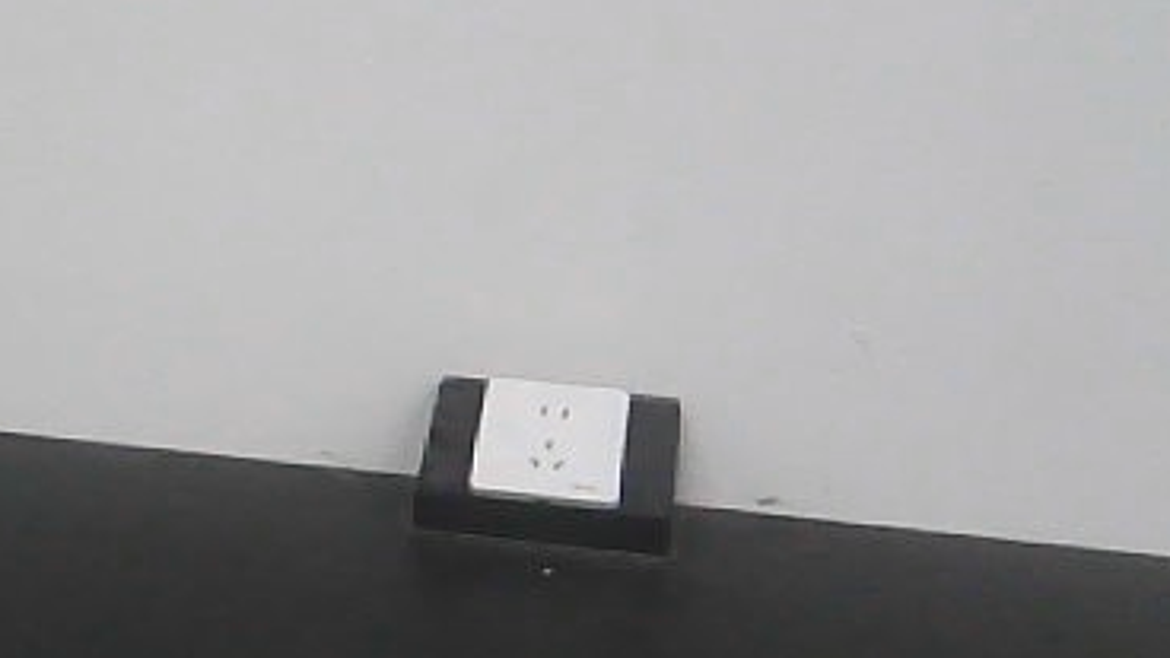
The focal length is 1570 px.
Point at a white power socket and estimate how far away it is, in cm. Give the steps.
Position in the image: (554, 440)
Opposite edges: (477, 434), (623, 450)
Apparent size = √((623 - 477)² + (450 - 434)²) = 147 px
Physical size ≈ 8.5 cm
Distance = focal length × physical size / apparent size = 1570 × 8.5 / 147 = 90.8 cm
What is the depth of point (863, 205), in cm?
88.8
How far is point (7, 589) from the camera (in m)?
0.792
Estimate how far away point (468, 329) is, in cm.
94.8
